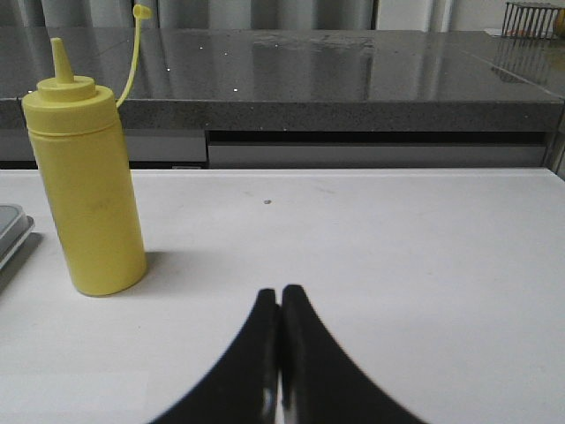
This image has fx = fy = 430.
dist pixel (484, 191) to pixel (203, 342) in inches?
=> Approx. 15 in.
Give me the difference in range between pixel (430, 358) and pixel (285, 313), the first being farther. [inches]
=> Approx. 9 in.
depth from camera for pixel (244, 193)
[inches]
=> Approx. 21 in.
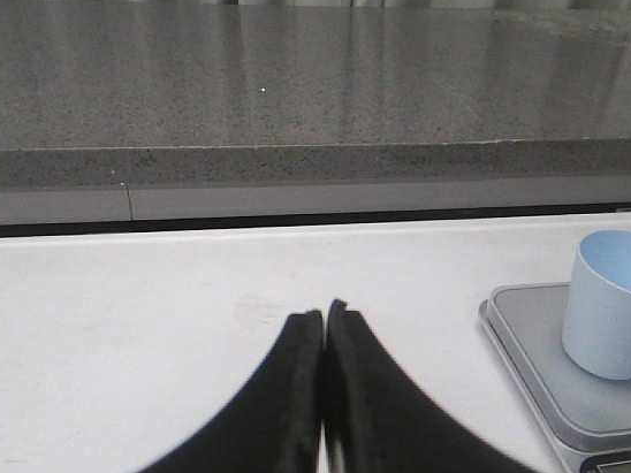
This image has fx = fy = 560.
dist pixel (33, 311) to pixel (203, 190) in inches?
=> Approx. 7 in.
Give me the difference in range between pixel (33, 311) and pixel (342, 434), the first being farther. [inches]
=> Approx. 15 in.
depth from camera for pixel (27, 253)
[inches]
=> Approx. 22 in.
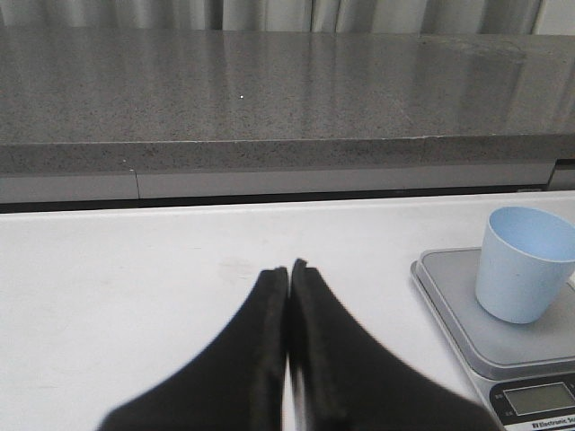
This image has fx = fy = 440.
dist pixel (140, 152) to pixel (270, 368) in inches?
=> Approx. 20 in.
depth from camera for pixel (261, 180)
[inches]
=> Approx. 23 in.
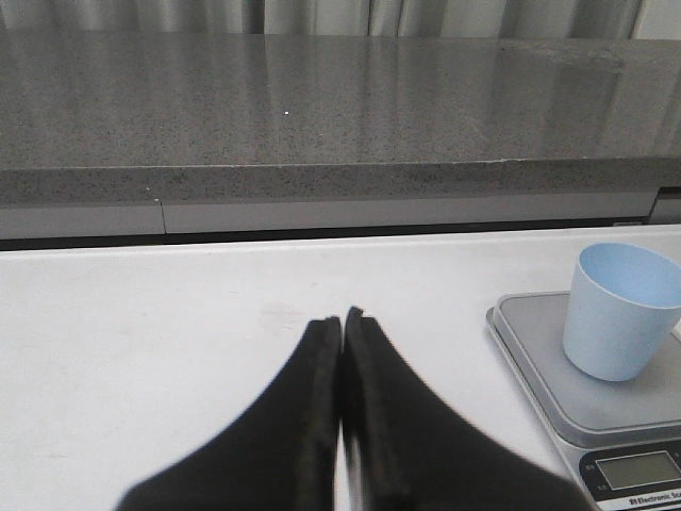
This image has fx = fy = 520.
dist pixel (388, 308) to pixel (312, 345) in inches?
=> Approx. 16 in.
depth from camera for pixel (17, 418)
[inches]
=> Approx. 15 in.
